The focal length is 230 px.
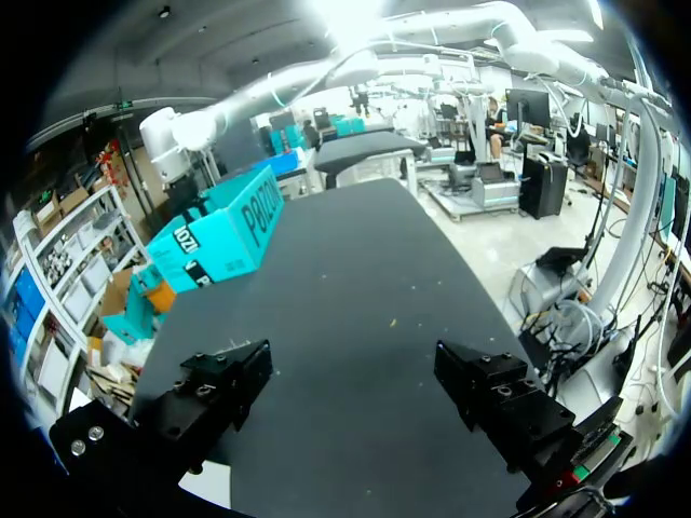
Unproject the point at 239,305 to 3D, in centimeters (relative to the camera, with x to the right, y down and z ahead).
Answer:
(-21.6, 7.9, 39.8)

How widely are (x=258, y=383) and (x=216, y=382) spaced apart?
0.106ft

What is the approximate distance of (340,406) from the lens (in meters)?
0.226

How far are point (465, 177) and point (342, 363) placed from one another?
92.23 inches

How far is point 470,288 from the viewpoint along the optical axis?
0.318 meters

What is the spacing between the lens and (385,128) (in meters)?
2.571

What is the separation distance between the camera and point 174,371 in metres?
0.290

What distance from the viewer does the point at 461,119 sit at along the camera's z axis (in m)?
2.613

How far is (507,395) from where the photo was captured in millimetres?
51

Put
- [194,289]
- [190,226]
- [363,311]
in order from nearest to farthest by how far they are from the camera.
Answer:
[363,311]
[190,226]
[194,289]

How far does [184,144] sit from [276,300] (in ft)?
1.410

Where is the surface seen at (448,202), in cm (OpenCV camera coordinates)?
(90.0, -58.1, 193.0)

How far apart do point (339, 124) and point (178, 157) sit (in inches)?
108.73

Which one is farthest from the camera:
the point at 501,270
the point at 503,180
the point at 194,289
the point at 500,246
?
the point at 503,180

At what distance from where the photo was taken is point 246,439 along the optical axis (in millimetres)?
199

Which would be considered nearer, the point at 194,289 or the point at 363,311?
the point at 363,311

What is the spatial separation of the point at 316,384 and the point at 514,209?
227.4cm

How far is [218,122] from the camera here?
0.401 meters

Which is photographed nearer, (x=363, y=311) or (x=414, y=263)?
(x=363, y=311)

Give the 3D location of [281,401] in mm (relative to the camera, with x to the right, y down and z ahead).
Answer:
(-88, 172, 240)

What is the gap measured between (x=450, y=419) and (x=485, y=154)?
2.272 meters

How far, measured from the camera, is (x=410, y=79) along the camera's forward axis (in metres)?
1.472

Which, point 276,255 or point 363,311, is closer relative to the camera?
point 363,311
